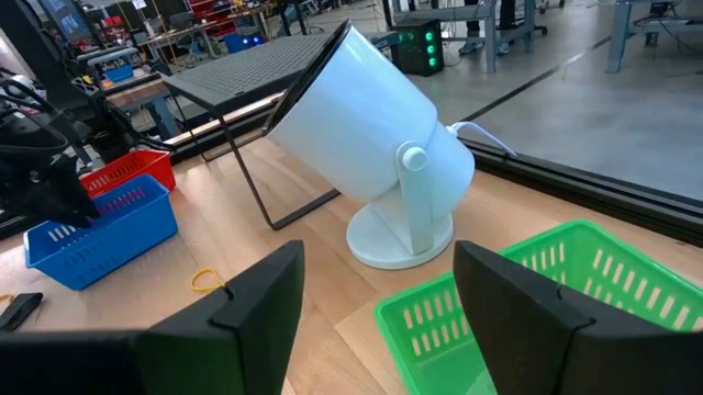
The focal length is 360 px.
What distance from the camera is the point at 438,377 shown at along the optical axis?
0.737 feet

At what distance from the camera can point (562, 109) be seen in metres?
2.11

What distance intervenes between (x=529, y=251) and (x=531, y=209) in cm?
12.3

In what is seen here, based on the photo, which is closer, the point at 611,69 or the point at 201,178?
the point at 201,178

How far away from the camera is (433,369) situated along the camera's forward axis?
230 mm

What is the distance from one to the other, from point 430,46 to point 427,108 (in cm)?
310.4

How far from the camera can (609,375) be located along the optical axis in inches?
2.05

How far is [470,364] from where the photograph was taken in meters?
0.23

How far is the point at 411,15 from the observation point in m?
3.31

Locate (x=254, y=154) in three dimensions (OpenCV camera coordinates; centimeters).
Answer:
(-16.8, -7.4, 62.1)

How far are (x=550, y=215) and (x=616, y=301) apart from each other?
11.6 cm

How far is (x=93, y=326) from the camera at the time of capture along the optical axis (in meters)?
0.35

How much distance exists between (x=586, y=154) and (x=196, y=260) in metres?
1.83

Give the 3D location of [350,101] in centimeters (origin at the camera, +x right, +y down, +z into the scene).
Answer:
(0.0, -6.1, 23.0)

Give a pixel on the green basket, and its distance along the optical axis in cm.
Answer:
(580, 255), 23.4 cm

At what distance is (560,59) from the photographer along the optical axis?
9.144 ft

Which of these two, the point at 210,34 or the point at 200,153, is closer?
the point at 200,153

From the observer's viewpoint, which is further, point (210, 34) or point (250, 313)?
point (210, 34)
